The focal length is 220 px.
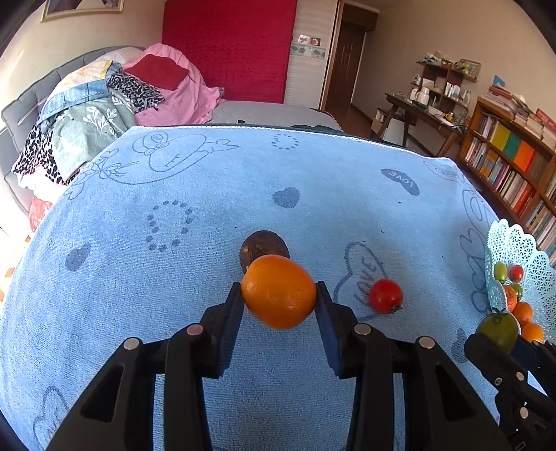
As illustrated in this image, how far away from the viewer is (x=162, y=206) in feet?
0.70

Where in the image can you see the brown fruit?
(261, 246)

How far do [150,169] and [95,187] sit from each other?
0.09 m

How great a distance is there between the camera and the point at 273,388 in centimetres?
11.2

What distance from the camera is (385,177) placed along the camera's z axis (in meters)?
0.32

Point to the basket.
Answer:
[523, 281]

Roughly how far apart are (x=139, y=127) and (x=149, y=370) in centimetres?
48.6

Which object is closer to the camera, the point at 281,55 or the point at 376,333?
the point at 376,333

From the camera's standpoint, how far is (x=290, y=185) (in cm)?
26.6

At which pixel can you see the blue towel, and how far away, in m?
[173, 281], 0.155 m

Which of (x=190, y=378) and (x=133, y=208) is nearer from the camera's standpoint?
(x=190, y=378)

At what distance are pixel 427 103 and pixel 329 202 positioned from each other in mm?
2283

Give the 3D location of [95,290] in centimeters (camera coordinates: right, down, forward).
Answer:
(-15.3, 5.3, 13.1)

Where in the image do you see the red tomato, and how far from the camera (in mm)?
(386, 296), 148 mm

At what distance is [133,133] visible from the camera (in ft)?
1.15

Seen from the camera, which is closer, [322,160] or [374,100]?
[322,160]

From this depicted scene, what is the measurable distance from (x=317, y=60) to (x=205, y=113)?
2134 mm

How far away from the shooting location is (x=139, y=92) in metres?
0.81

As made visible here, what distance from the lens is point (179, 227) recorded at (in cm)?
19.4

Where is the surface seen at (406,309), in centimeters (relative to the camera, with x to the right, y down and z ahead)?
(11.5, 7.4, 16.2)

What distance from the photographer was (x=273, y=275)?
0.10m
